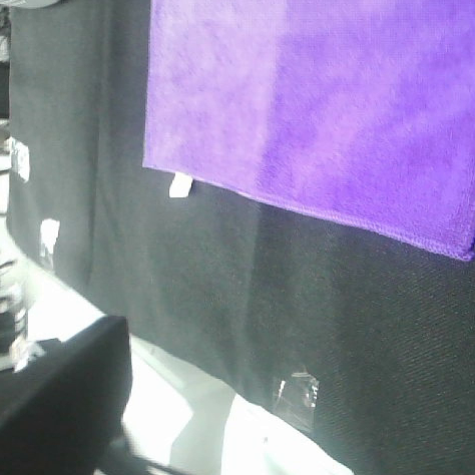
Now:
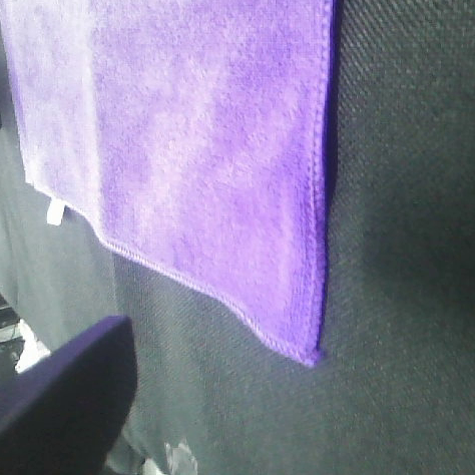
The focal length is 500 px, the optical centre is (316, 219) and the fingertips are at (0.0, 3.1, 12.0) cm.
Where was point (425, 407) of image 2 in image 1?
out of view
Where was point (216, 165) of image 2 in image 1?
[394, 125]
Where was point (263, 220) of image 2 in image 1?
[434, 160]
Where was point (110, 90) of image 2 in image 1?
[291, 78]
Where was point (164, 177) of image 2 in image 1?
[333, 140]
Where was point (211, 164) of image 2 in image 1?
[389, 125]
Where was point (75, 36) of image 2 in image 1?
[255, 41]
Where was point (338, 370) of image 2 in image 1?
out of view
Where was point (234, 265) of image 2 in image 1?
[394, 200]
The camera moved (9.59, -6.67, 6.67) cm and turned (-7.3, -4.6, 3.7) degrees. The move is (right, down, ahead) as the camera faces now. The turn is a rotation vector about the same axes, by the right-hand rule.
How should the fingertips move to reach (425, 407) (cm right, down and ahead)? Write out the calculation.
In image 1: out of view, so can't triangulate
Depth ≈ 15.0 cm
Right of the camera = (x - centre x) × depth / focal length = (425 - 316) × 15.0 / 500 = 3.3 cm
Down from the camera = (y - centre y) × depth / focal length = (407 - 219) × 15.0 / 500 = 5.6 cm
Offset = (right, down, depth) - fingertips = (3.3, 5.6, 15.0) - (0.0, 3.1, 12.0) = (3.3, 2.5, 3.0) cm
If I closed now, would that point be between the fingertips? no
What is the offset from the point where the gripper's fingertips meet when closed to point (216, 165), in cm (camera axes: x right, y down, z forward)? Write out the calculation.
In image 1: (394, 125)
Lens distortion: small
Corrected for the turn = (394, 125) rotated by (7.3, 4.6, -3.7) degrees = (430, 48)
Disparity in x = 430 - 216 = 214 px
Pixels from centre = 430 - 316 = 114 px
Depth = (focal length × move right - pixels from centre × move ahead) / disparity = (500 × 9.59 - 114 × 6.67) / 214 = (4795 - 760.38) / 214 = 4034.62 / 214 = 18.9 cm
Right of the camera = (x - centre x) × depth / focal length = (216 - 316) × 18.9 / 500 = -3.8 cm
Down from the camera = (y - centre y) × depth / focal length = (165 - 219) × 18.9 / 500 = -2.0 cm
Offset = (right, down, depth) - fingertips = (-3.8, -2.0, 18.9) - (0.0, 3.1, 12.0) = (-3.8, -5.1, 6.9) cm
If I closed now, would that point be between the fingertips? no
